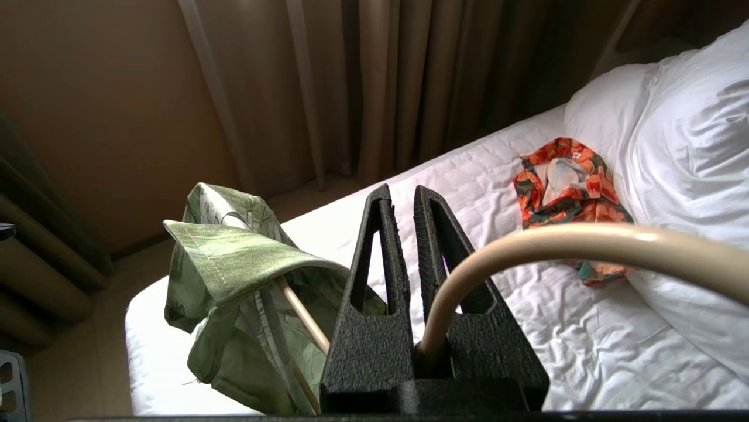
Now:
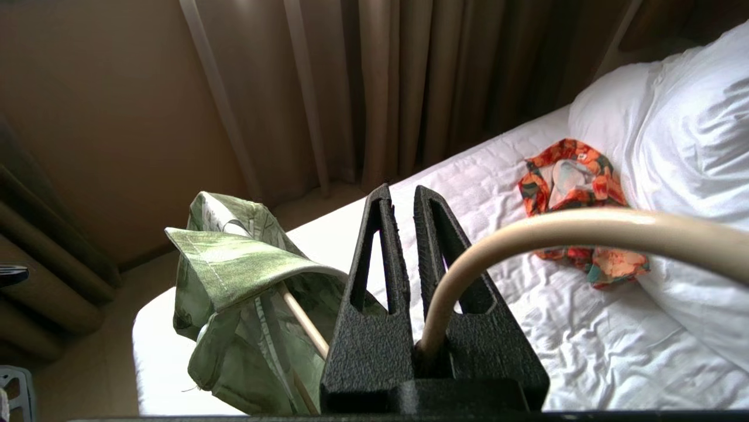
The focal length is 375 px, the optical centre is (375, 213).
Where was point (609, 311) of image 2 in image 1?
[598, 308]
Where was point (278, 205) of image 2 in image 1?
[272, 196]
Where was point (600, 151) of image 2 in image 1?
[594, 150]
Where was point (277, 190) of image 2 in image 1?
[271, 182]
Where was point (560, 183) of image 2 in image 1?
[554, 181]
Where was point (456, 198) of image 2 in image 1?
[451, 194]
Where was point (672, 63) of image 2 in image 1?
[667, 64]
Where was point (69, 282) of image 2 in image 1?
[61, 269]
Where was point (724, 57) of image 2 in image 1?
[718, 61]
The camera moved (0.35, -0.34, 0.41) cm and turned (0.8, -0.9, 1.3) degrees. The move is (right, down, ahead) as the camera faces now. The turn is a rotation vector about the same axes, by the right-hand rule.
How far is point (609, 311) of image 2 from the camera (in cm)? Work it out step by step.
Same point in image 1: (598, 308)
Lens distortion: small
Corrected for the turn = (598, 308) rotated by (-0.8, 0.9, -1.3) degrees = (609, 309)
Parallax in y = 309 − 311 = -2 px, too small to triangulate
Depth by eye ≈ 82.6 cm
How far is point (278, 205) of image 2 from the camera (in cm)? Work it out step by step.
Same point in image 1: (272, 196)
Lens distortion: small
Corrected for the turn = (272, 196) rotated by (-0.8, 0.9, -1.3) degrees = (278, 204)
Parallax in y = 204 − 205 = -1 px, too small to triangulate
Depth by eye ≈ 209.3 cm
